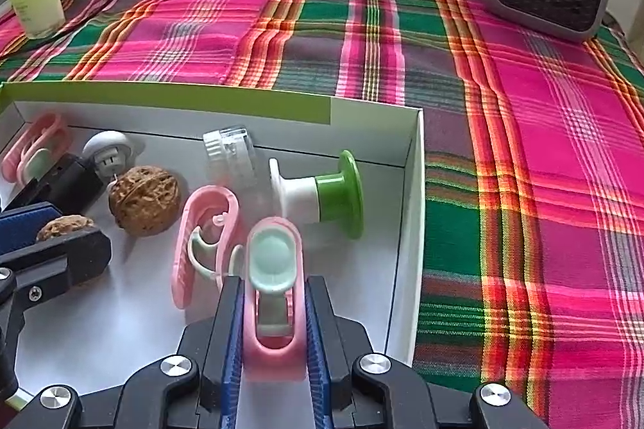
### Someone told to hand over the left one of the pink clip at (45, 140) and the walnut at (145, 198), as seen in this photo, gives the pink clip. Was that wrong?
No

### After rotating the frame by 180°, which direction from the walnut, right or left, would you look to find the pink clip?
Right

